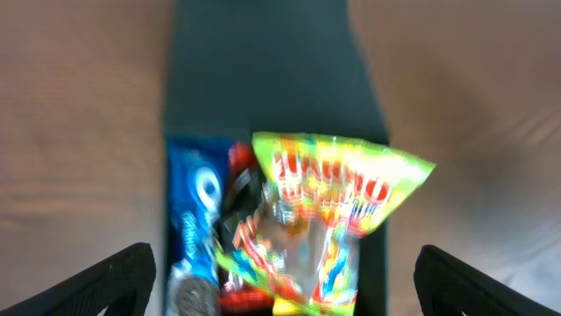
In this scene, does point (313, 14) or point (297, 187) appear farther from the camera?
point (313, 14)

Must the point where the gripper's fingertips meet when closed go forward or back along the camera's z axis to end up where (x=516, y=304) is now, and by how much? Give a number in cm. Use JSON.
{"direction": "back", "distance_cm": 3.8}

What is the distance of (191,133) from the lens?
0.965 feet

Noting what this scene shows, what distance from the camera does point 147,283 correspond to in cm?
9.3

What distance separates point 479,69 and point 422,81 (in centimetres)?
10.7

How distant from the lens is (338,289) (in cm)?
24.1

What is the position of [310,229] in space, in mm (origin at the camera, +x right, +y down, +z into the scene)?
(23, 59, 235)

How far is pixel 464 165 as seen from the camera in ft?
1.300

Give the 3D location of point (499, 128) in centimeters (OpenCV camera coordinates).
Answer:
(32.2, -4.4, 41.8)

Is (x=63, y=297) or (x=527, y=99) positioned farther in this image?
(x=527, y=99)

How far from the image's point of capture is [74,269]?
260 millimetres

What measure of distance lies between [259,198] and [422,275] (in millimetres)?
180

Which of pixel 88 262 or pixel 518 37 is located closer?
pixel 88 262

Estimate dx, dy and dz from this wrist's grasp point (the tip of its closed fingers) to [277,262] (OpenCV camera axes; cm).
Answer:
(-0.3, 4.9, 13.1)

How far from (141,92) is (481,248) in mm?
478

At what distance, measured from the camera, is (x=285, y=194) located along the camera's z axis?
0.237m

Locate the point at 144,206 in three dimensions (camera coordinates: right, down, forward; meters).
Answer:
(-0.136, 0.048, 0.279)

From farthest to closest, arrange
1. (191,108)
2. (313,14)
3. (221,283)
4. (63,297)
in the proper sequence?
(313,14) > (191,108) > (221,283) > (63,297)

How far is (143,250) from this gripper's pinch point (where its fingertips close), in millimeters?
44

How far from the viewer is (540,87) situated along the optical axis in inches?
17.60

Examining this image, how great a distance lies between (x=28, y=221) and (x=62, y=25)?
18.5cm

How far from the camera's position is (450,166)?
0.389 m

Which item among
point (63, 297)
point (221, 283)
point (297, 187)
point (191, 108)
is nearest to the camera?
point (63, 297)

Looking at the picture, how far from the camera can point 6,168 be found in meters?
0.250

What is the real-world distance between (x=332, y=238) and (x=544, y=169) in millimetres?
425

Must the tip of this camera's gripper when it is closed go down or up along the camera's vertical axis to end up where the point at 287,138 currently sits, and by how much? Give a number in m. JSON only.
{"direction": "up", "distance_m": 0.050}

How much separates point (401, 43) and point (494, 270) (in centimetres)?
34.6
